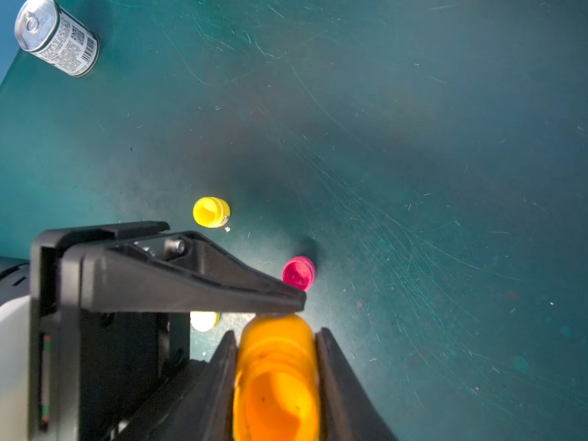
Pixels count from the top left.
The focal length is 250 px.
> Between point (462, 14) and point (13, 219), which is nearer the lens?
Point (462, 14)
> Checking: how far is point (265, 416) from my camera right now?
7.5 cm
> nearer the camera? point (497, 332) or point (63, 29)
Point (497, 332)
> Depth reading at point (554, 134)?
25.3 cm
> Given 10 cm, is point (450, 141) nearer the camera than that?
Nope
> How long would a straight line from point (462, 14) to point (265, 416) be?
37.4 cm
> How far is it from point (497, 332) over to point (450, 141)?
17.5 cm
